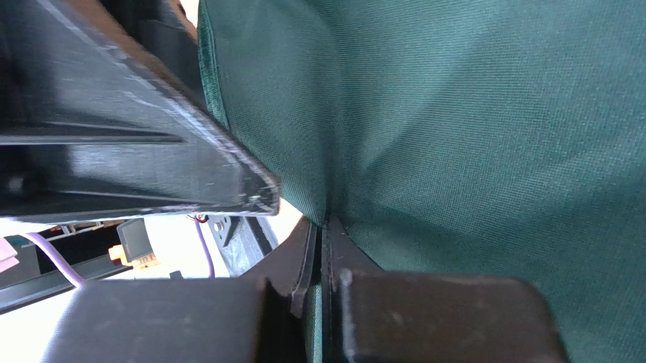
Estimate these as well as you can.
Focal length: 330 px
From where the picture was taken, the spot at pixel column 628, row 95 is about 71mm away.
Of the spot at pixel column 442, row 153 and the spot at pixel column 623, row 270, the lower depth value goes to the spot at pixel column 623, row 270.
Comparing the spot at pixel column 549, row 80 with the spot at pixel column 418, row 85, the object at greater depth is the spot at pixel column 418, row 85.
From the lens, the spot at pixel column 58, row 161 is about 96mm away.
